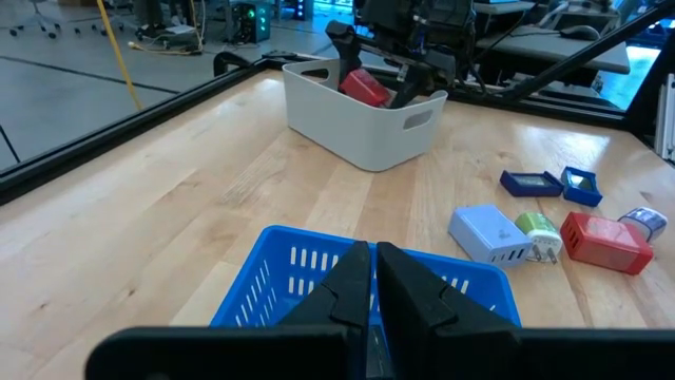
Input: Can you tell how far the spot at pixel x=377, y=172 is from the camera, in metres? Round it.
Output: about 0.42 m
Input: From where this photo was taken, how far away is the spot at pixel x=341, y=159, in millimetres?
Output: about 441 mm
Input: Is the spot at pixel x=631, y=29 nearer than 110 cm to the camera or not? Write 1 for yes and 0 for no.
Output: 1
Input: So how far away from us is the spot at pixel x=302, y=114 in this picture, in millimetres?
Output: about 466 mm
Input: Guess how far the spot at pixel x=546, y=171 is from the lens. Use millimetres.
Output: about 477 mm
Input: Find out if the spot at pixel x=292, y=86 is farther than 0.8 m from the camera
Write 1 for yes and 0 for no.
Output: 0
